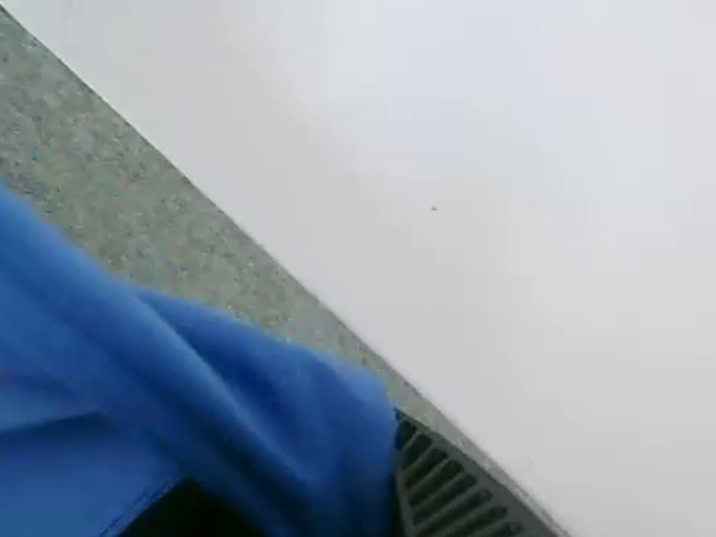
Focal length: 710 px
[request] Tell me the distance between the camera and the spot at pixel column 707, row 81.
[reply] It's about 38.0 cm away.
[request] How do the spot at pixel column 228, row 133 and the spot at pixel column 490, row 51 compare, which is closer to the camera?
[reply] That's the spot at pixel column 490, row 51.
[request] Let me know the depth of the spot at pixel column 463, row 477.
[reply] Maybe 10.7 cm.
[request] Quick check: how far is the spot at pixel column 490, row 51 from the spot at pixel column 707, row 81?
[reply] Around 11.9 cm.
[request] Distance between the spot at pixel column 352, row 143 and the spot at pixel column 228, row 133 please
[reply] I get 8.7 cm.
[request] Which is more close to camera, the spot at pixel column 352, row 143 or the spot at pixel column 596, row 491?
[reply] The closer one is the spot at pixel column 352, row 143.
[request] Tell me the distance between the camera and the spot at pixel column 507, row 151.
[reply] It's about 44.1 cm away.
[request] For the log: distance between the spot at pixel column 507, row 151 and the spot at pixel column 463, row 477?
[reply] The distance is about 35.8 cm.
